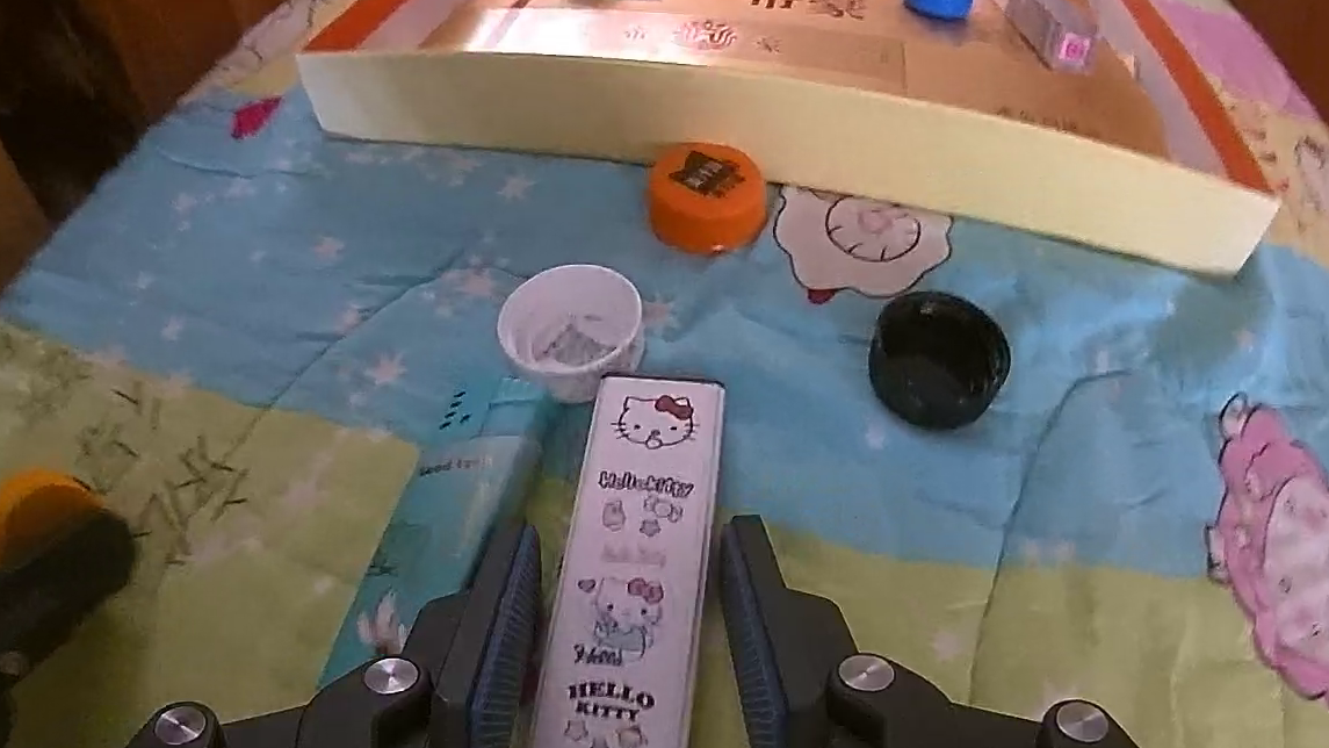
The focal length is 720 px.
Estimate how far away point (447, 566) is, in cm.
11.8
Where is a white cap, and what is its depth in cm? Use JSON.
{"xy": [569, 332], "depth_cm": 14.9}
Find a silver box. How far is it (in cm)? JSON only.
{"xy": [1049, 20], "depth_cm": 21.6}
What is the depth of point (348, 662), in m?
0.107
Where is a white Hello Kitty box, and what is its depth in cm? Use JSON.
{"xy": [635, 577], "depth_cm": 11.5}
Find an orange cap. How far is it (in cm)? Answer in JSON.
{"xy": [706, 195], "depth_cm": 17.2}
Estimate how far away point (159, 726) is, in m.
0.062
